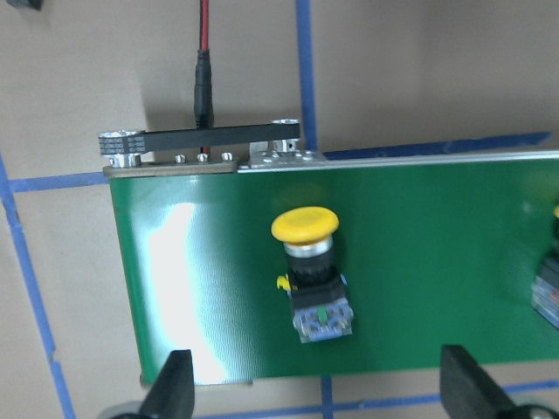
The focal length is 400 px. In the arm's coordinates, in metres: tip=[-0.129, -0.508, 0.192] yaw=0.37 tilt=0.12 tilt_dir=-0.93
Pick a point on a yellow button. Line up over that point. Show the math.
Yellow button: at (301, 226)
Spot straight below the gripper: (297, 268)
Gap right in the picture ≈ 0.003 m
Gap up in the picture ≈ 0.027 m
Picture right, in the arm's axes = (cos(yaw), sin(yaw)) = (cos(0.37), sin(0.37)) = (0.932, 0.362)
Picture up, in the arm's axes = (-sin(yaw), cos(yaw)) = (-0.362, 0.932)
Move = gap right × picture right + gap up × picture up = 0.003 × (0.932, 0.362) + 0.027 × (-0.362, 0.932) = (-0.007, 0.026) m
Target = tip + move = (-0.129, -0.508) + (-0.007, 0.026) = (-0.136, -0.482) m
Distance to move = √((-0.007)² + 0.026²) = 0.027 m
Lined up to begin with (within 0.02 m)? 0.027 ≥ 0.02, so no
